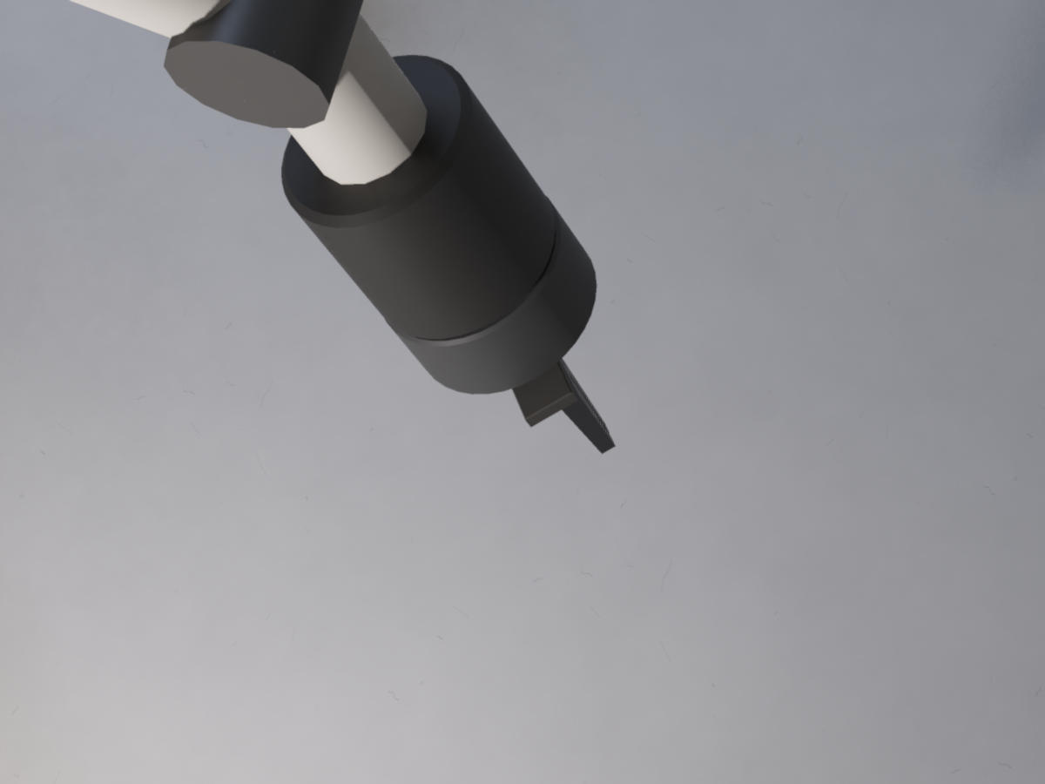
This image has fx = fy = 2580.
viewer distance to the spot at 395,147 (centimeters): 87.3
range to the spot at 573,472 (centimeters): 122.5
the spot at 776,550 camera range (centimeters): 121.2
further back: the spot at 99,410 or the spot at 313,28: spot at 99,410
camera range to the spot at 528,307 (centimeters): 92.6
